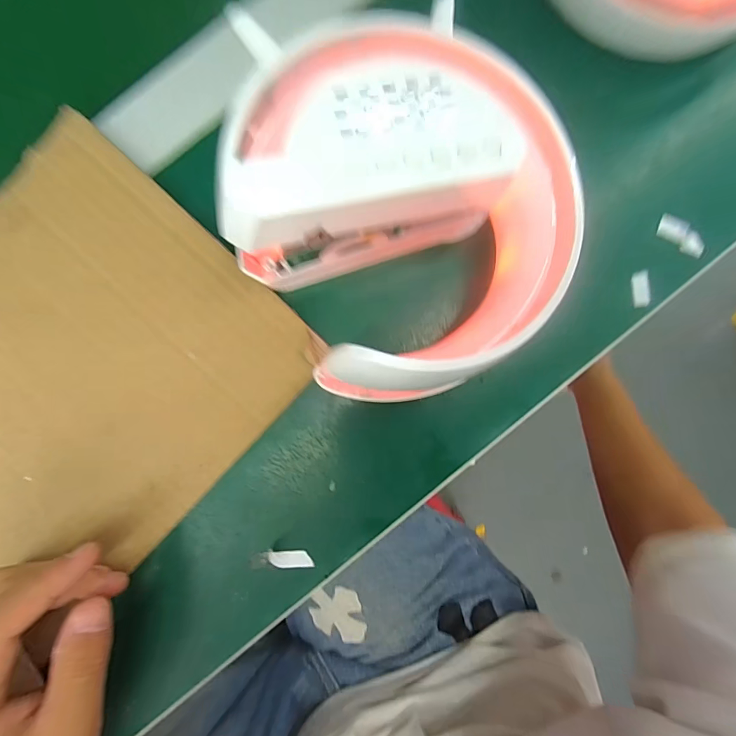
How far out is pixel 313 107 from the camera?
153 mm

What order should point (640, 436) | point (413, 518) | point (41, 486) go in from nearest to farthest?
point (41, 486)
point (413, 518)
point (640, 436)

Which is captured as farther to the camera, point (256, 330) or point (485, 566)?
point (485, 566)

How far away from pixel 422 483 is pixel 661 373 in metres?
1.323

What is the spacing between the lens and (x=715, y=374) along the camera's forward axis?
1073mm

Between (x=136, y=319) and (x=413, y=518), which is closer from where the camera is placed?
(x=136, y=319)

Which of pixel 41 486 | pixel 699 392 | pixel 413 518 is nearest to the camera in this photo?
pixel 41 486

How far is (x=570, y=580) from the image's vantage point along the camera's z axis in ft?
3.053

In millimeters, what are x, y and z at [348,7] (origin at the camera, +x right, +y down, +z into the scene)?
(-12, -217, 242)

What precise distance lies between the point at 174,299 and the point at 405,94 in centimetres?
15.6

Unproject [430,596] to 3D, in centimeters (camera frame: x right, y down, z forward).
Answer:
(5.3, 19.6, 34.1)

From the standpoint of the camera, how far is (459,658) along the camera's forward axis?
327 mm

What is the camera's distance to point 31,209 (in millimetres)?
220

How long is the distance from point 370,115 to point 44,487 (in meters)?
0.257

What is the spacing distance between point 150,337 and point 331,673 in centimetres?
32.4

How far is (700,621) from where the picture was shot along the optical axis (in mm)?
228

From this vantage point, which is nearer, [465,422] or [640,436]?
[465,422]

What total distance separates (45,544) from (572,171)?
0.337 metres

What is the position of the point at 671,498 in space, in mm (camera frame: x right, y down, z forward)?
(278, 120, 372)

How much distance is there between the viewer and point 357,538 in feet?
0.757

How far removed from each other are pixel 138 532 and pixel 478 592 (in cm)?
28.9

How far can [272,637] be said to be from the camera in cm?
39.4

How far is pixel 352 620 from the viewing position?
33.6cm
